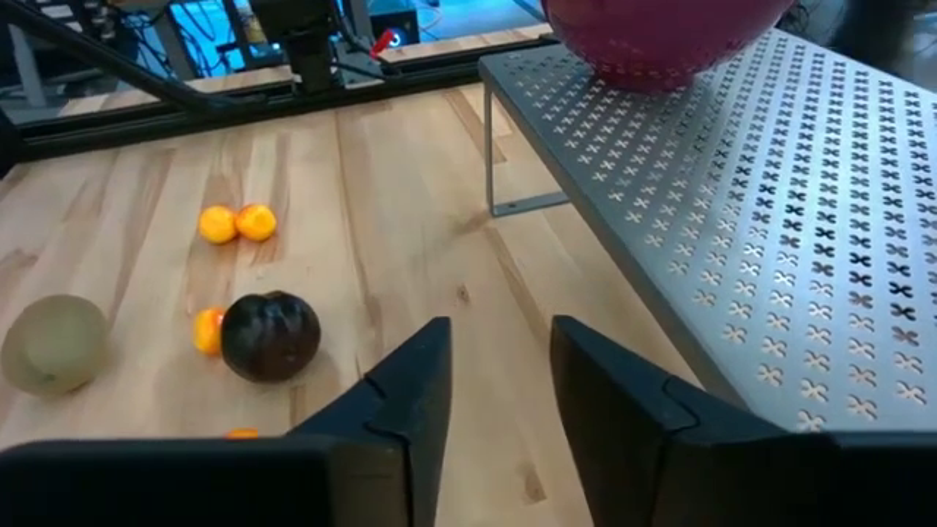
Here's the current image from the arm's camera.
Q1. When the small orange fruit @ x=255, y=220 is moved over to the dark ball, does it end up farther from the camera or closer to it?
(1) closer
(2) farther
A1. 1

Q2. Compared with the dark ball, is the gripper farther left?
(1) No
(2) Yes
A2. 1

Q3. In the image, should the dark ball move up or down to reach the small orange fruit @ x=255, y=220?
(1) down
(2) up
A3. 2

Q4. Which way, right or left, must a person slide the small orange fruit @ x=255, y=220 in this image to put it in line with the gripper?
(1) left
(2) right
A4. 2

